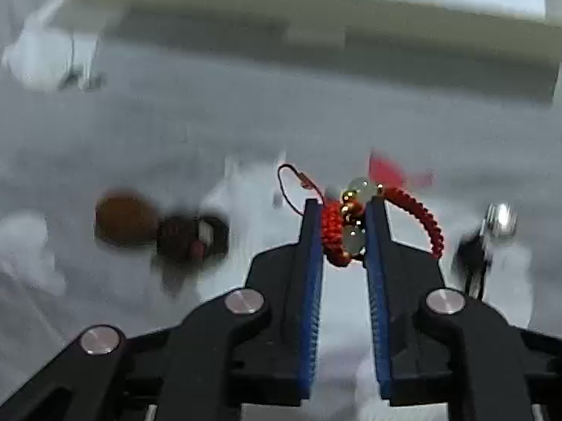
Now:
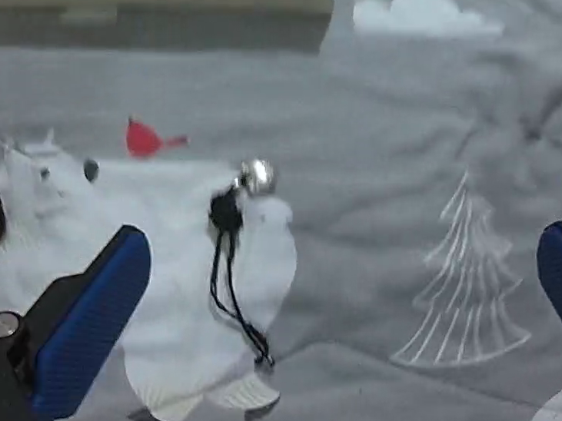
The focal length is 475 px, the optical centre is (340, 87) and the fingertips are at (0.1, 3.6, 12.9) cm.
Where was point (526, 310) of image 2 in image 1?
out of view
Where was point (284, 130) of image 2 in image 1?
[523, 178]
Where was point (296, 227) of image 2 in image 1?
[534, 273]
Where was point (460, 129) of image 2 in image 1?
out of view
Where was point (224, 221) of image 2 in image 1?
[474, 264]
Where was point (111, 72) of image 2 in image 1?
[343, 100]
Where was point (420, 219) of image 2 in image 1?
out of view
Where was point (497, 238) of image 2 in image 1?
out of view
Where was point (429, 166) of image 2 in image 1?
out of view
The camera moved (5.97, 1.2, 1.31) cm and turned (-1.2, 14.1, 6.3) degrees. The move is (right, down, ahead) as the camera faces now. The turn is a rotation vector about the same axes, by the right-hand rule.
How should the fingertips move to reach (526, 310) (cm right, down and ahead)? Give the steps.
In image 1: out of view, so can't triangulate
Estimated depth ≈ 16.1 cm
Right of the camera ≈ 7.3 cm
Down from the camera ≈ 8.7 cm
Offset = (right, down, depth) - fingertips = (7.3, 8.7, 16.1) - (0.1, 3.6, 12.9) = (7.2, 5.1, 3.2) cm
Between the fingers? no
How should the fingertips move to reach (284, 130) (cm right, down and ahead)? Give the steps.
In image 1: (523, 178)
Lens distortion: too large to triangulate
Estimated depth ≈ 20.4 cm
Right of the camera = (x - centre x) * depth / focal length = (284 - 340) * 20.4 / 475 = -2.4 cm
Down from the camera = (y - centre y) * depth / focal length = (130 - 87) * 20.4 / 475 = 1.8 cm
Offset = (right, down, depth) - fingertips = (-2.4, 1.8, 20.4) - (0.1, 3.6, 12.9) = (-2.5, -1.8, 7.5) cm
Between the fingers? no
